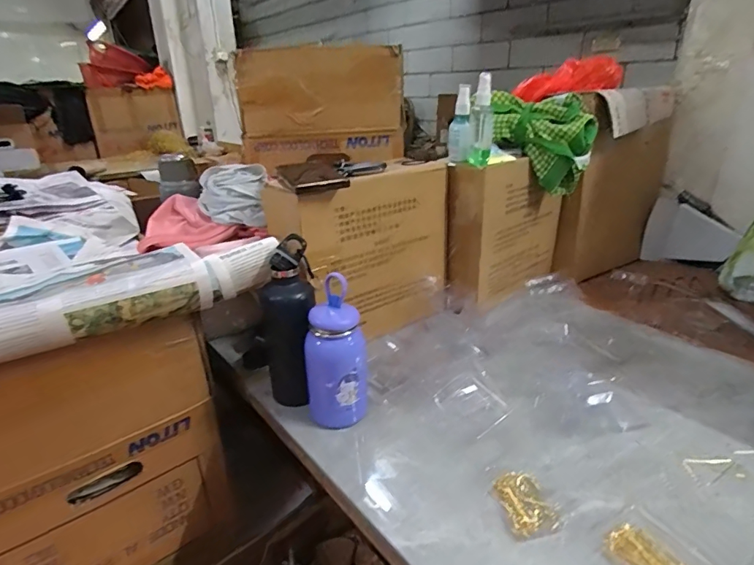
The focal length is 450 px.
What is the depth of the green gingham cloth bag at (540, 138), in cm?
80.9
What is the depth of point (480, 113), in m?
0.701
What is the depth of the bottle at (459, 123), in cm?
75.1
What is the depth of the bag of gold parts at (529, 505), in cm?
45.2
